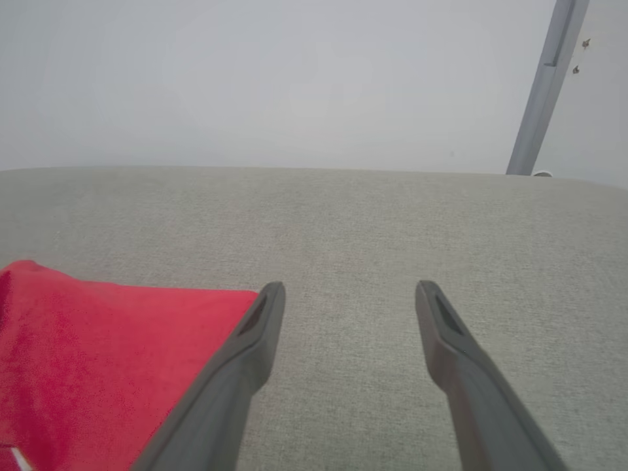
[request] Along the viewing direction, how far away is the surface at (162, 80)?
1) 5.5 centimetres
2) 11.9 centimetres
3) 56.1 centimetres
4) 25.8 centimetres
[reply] 3) 56.1 centimetres
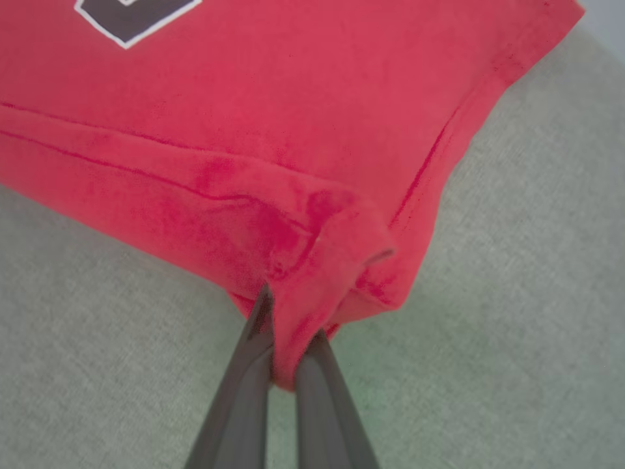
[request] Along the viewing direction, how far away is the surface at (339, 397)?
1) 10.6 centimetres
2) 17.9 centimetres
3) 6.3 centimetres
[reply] 3) 6.3 centimetres
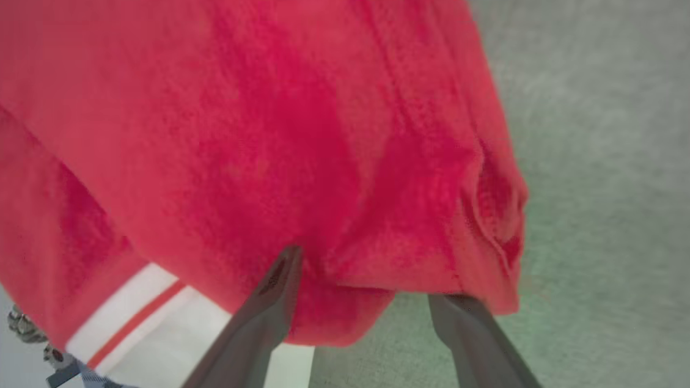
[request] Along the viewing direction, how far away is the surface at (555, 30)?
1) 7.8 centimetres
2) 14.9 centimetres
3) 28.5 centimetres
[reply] 1) 7.8 centimetres
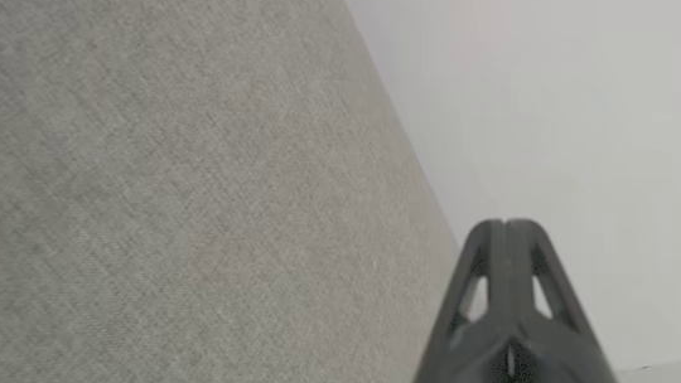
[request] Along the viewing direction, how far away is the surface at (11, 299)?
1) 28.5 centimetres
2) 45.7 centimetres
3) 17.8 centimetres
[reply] 3) 17.8 centimetres
